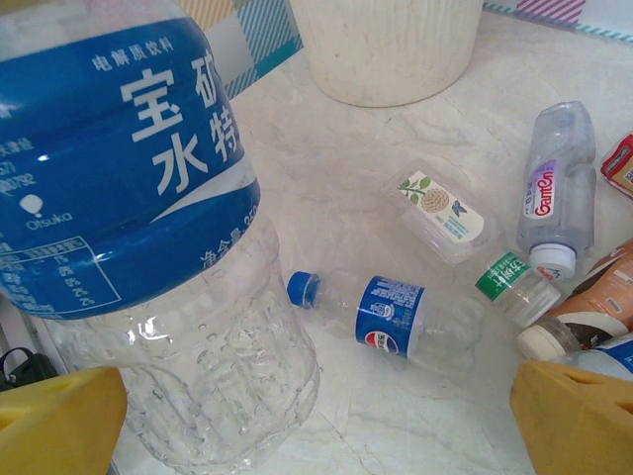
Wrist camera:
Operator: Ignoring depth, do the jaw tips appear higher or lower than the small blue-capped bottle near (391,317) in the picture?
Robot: lower
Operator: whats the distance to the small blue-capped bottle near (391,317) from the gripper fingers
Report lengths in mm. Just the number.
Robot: 200
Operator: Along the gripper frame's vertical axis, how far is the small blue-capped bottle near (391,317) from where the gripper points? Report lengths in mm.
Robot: down by 104
